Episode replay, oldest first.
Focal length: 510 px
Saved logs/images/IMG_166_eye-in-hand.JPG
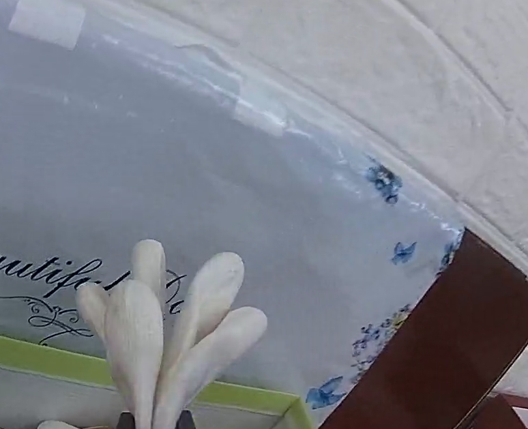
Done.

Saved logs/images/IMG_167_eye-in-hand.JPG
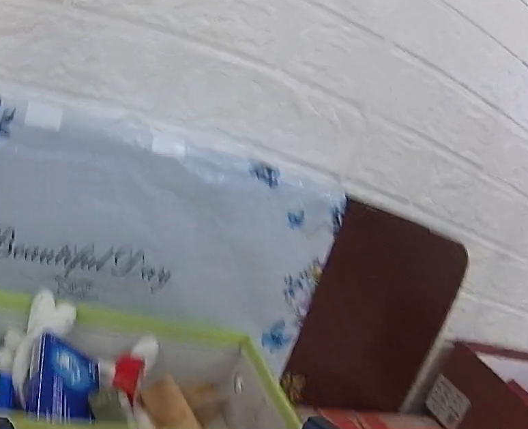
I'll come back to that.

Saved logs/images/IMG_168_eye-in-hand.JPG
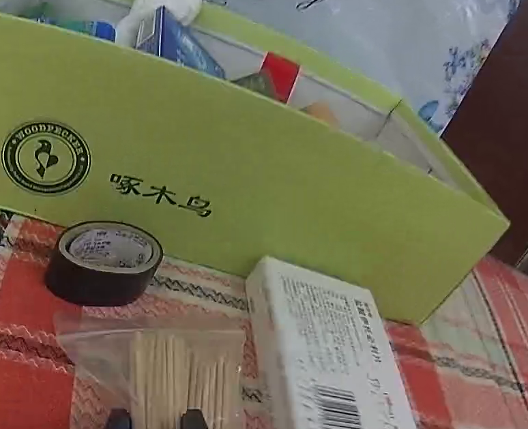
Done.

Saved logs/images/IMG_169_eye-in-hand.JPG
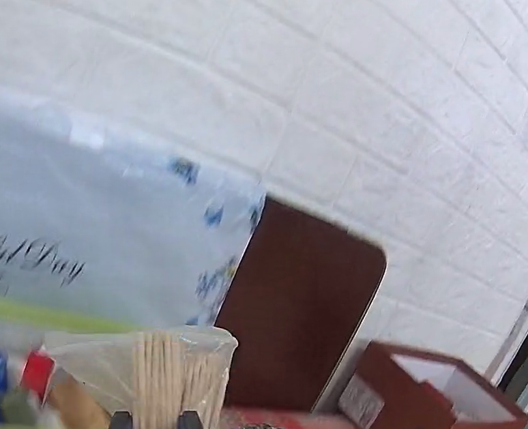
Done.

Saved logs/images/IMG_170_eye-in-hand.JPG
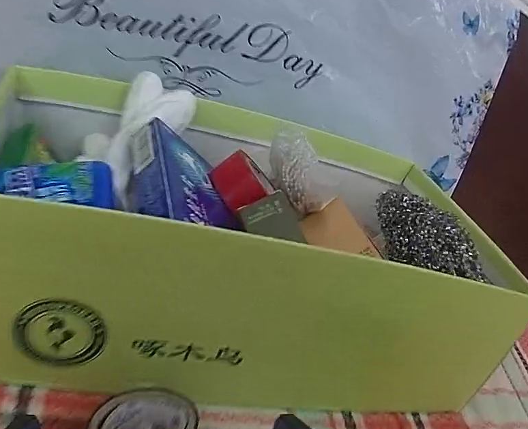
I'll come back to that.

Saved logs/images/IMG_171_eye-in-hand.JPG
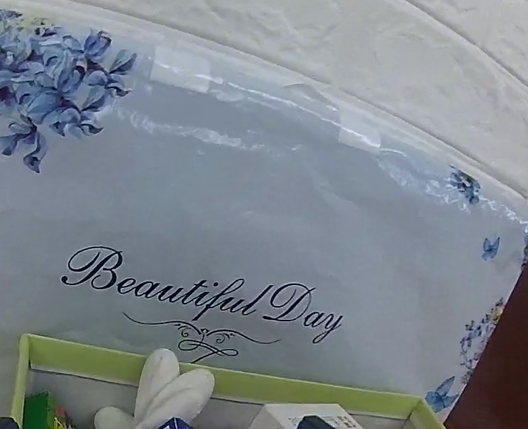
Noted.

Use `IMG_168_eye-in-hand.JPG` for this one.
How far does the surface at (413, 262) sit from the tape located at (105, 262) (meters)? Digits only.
0.158
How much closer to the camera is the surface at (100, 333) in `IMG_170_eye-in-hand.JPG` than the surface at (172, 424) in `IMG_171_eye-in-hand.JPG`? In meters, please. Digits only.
0.054
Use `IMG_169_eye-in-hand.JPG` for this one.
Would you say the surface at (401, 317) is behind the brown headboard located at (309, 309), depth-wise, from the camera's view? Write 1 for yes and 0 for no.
1
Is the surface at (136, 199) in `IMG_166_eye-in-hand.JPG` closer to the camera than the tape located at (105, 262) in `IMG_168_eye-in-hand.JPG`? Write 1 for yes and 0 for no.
0
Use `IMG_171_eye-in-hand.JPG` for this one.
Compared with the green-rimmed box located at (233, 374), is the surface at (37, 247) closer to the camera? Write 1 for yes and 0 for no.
1
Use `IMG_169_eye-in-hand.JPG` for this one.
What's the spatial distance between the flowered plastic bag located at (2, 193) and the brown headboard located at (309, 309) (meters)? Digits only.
0.358
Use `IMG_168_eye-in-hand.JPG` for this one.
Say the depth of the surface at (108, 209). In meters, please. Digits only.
0.206
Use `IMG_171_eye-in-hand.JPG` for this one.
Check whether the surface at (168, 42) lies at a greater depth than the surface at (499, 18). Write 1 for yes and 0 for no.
0
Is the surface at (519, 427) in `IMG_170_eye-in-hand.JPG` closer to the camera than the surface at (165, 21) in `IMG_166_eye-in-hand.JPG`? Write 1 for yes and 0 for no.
0
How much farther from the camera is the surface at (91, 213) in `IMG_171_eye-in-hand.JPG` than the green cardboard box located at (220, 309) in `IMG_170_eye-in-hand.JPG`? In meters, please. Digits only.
0.065
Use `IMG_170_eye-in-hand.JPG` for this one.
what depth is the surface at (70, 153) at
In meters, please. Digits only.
0.288
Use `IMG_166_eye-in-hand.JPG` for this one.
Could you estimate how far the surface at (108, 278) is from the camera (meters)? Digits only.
0.246
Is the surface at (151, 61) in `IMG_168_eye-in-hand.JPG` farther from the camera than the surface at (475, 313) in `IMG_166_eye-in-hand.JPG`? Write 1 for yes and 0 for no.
0
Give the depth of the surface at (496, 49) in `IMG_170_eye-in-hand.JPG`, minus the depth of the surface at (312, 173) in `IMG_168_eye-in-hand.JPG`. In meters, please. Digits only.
0.144
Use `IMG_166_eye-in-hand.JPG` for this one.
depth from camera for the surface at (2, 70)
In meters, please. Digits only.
0.183
